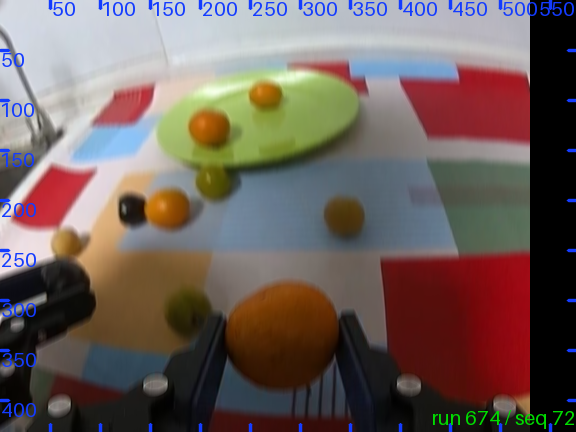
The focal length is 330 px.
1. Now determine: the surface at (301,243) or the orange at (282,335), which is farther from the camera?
the surface at (301,243)
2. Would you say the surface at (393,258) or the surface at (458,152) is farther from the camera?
the surface at (458,152)
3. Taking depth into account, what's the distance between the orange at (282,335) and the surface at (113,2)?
20.8 inches
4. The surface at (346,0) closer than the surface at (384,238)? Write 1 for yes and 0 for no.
0
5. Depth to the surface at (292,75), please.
15.7 inches
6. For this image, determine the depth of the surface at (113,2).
15.6 inches
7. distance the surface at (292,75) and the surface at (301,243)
10.4 inches
